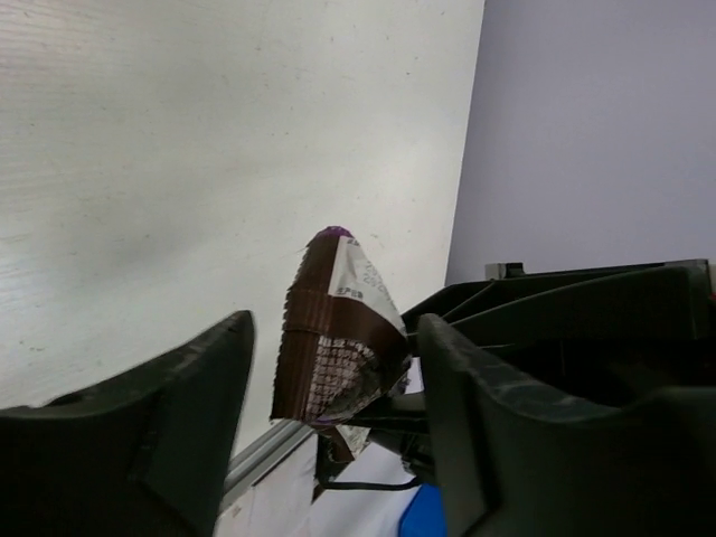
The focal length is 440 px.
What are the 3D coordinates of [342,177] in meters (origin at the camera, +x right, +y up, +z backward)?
(-0.006, 0.082, -0.379)

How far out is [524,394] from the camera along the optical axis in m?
0.08

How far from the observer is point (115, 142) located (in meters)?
0.21

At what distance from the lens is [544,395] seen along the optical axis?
0.08m

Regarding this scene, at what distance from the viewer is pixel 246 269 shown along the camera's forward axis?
0.31 metres

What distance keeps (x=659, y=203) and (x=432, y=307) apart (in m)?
0.51

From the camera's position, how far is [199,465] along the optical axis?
83 mm

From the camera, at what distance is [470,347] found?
0.11 metres

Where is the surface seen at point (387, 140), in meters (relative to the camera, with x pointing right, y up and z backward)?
(0.037, 0.129, -0.427)

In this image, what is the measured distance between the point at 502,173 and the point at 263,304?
462mm

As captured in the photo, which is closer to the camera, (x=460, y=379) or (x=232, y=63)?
(x=460, y=379)

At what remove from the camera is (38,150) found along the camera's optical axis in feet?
0.60

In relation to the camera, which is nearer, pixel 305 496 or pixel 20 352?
pixel 20 352

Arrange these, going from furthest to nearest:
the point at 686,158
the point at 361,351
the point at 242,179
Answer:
the point at 686,158 > the point at 242,179 > the point at 361,351

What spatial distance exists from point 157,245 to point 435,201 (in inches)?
15.82

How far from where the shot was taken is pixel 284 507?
17.32 inches

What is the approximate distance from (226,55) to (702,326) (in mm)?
255
